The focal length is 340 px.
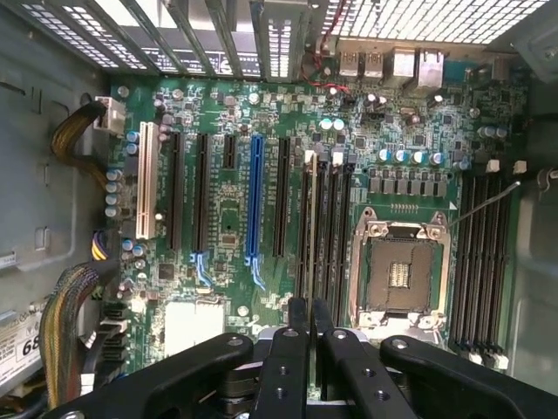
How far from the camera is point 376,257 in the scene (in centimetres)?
26.6

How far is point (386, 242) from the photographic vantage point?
26.5 centimetres

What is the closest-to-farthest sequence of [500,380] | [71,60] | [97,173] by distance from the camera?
[500,380] → [71,60] → [97,173]

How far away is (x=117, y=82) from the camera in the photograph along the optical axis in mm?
257

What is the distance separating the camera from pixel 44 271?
0.688 feet

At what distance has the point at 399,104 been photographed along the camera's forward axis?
261 mm

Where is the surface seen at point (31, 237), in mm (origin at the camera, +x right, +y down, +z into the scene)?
(-143, 14, 197)

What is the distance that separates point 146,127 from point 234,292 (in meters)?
0.139

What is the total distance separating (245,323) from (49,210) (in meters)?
0.157

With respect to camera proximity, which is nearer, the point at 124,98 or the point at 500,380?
the point at 500,380

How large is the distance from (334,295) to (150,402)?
205 mm

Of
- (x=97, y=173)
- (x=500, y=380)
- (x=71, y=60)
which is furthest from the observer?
(x=97, y=173)

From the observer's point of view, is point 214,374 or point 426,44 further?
point 426,44

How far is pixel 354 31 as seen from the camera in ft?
0.709

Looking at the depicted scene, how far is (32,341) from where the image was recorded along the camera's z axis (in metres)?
0.203

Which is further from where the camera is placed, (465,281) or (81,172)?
(465,281)

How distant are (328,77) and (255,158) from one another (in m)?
0.083

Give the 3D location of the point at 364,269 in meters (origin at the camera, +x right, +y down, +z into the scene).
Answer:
(0.067, 0.043, 0.267)

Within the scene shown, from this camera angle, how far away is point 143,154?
0.247m

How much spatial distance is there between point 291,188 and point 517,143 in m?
0.179

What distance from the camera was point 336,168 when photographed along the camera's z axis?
25.5 cm

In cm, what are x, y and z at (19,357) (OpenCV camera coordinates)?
(-14.7, 8.2, 19.3)

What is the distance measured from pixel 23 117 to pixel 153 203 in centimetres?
9.7
